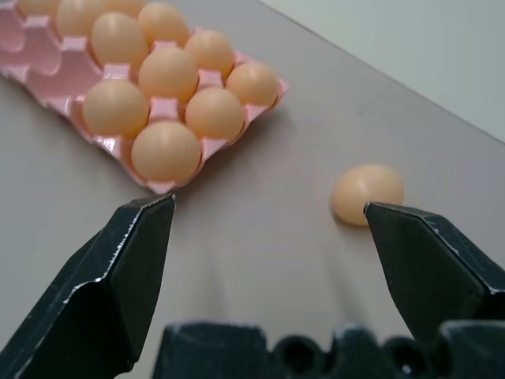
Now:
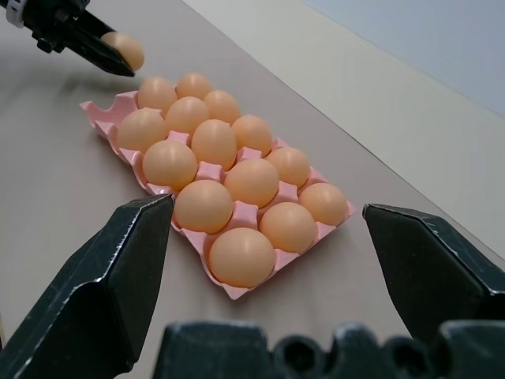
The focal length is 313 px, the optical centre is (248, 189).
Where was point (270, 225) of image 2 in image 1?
[192, 116]
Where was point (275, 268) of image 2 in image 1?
[204, 158]
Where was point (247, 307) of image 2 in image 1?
[186, 206]
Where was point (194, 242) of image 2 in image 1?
[111, 148]
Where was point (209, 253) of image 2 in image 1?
[131, 155]
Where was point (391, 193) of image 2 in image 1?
[330, 67]
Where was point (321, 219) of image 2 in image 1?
[250, 101]
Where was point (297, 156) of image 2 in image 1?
[216, 39]
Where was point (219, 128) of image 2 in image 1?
[118, 21]
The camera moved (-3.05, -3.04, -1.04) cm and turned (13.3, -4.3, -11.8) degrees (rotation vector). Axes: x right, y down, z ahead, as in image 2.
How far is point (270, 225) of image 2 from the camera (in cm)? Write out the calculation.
Same point in image 1: (192, 116)
Lens distortion: small
With the camera's turn undone = (192, 116) rotated by (-13.3, 4.3, 11.8) degrees = (225, 183)
Disparity in x = 225 - 270 = -45 px
Pixels from centre = 225 - 248 = -23 px
Depth = (focal length * move right - pixels from centre * move ahead) / disparity = (313 * (-3.05) - (-23) * (-1.04)) / (-45) = (-954.65 - 23.92) / (-45) = -978.57 / (-45) = 21.7 cm
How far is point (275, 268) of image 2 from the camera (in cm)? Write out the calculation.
Same point in image 1: (204, 158)
Lens distortion: small
With the camera's turn undone = (204, 158) rotated by (-13.3, 4.3, 11.8) degrees = (227, 225)
Disparity in x = 227 - 275 = -48 px
Pixels from centre = 227 - 248 = -21 px
Depth = (focal length * move right - pixels from centre * move ahead) / disparity = (313 * (-3.05) - (-21) * (-1.04)) / (-48) = (-954.65 - 21.84) / (-48) = -976.49 / (-48) = 20.3 cm
